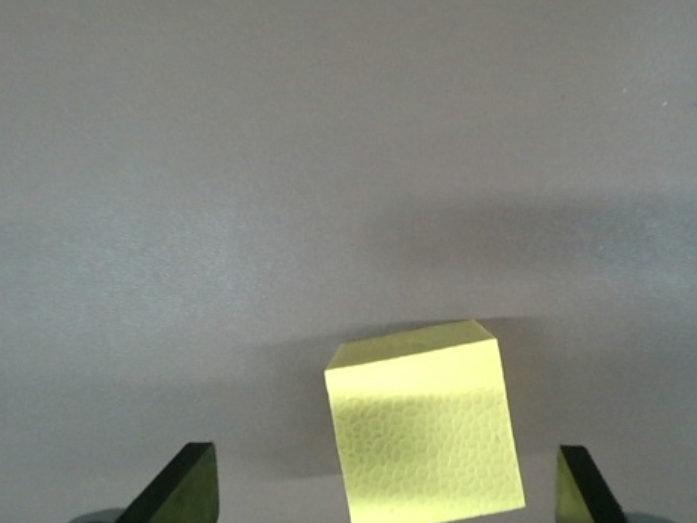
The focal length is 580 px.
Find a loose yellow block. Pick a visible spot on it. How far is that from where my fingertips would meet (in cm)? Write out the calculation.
Where the fingertips would meet: at (386, 478), depth ≈ 16.4 cm
Loose yellow block: at (425, 427), depth ≈ 19.7 cm
Forward = object depth − fingertip depth = 19.7 − 16.4 = 3.3 cm
Right of the fingertips ≈ 1.2 cm
Down from the fingertips ≈ -0.5 cm
Distance = √(forward² + right² + down²) = √(3.3² + 1.2² + (-0.5)²) = 3.5 cm
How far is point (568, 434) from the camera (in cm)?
26.3
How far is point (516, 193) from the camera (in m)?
0.26
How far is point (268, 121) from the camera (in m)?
0.26
